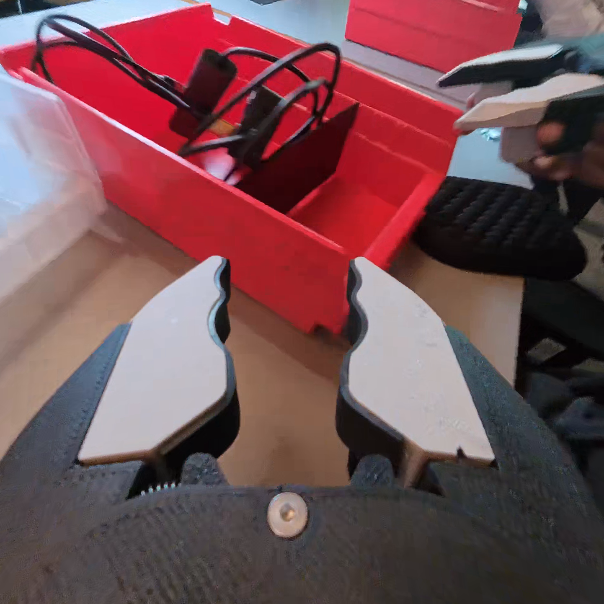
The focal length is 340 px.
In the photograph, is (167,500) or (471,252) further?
(471,252)

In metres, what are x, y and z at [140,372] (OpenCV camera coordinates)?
(-0.037, 0.016, 0.077)

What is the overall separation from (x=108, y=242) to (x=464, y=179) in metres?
0.365

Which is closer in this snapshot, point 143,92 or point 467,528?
point 467,528

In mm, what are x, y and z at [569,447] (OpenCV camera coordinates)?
(163, 87, 219)

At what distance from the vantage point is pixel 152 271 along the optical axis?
0.844 ft

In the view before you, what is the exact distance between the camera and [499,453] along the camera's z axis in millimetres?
65

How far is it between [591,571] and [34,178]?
13.71 inches

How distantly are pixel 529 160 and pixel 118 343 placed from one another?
352 millimetres

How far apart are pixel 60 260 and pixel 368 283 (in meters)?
0.248

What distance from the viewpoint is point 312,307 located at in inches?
8.61

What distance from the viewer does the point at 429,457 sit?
0.212 ft

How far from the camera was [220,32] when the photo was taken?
32.8 centimetres

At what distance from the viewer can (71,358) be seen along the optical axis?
0.210 m

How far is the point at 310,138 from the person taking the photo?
25.9 centimetres

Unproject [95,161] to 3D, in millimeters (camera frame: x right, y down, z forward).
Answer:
(-158, -109, 245)

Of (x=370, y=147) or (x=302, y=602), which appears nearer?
(x=302, y=602)

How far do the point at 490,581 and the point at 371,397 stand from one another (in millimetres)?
33

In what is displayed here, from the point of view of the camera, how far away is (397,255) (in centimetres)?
31.5

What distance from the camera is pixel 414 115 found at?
28.8 centimetres

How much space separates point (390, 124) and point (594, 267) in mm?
1664
